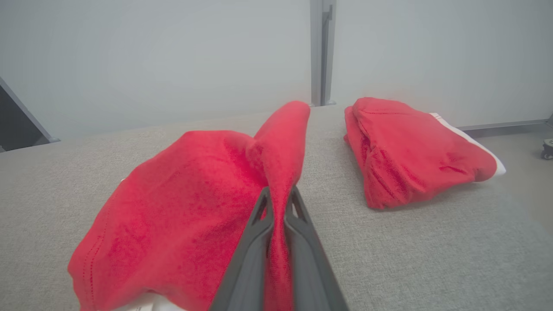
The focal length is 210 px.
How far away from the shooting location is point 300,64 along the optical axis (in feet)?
2.101

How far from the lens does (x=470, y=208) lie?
21.8cm

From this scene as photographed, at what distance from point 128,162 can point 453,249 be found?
42.3 cm

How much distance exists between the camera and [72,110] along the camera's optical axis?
0.694 metres

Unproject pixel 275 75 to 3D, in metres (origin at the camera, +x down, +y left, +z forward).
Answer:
(-0.308, 0.002, 0.658)

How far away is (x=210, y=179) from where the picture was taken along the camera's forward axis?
0.381ft

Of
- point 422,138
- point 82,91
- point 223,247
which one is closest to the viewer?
point 223,247

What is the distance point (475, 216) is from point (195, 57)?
0.708 m

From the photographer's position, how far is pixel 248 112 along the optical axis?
735 mm

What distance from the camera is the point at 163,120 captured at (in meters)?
0.738

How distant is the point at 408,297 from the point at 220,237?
0.520ft

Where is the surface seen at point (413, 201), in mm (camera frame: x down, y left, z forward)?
(27, -138, 212)

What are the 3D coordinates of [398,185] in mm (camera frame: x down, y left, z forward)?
(11, -117, 203)

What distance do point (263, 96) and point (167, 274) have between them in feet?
2.188

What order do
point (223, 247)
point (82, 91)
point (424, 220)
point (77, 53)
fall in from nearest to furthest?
1. point (223, 247)
2. point (424, 220)
3. point (77, 53)
4. point (82, 91)

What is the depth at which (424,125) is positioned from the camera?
0.262 metres

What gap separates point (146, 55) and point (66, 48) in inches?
8.81

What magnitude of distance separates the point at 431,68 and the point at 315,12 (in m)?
0.418

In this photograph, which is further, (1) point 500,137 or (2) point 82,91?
(1) point 500,137

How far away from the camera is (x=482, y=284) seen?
0.168 meters

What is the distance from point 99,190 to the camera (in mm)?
279

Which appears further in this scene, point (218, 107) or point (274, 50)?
point (218, 107)
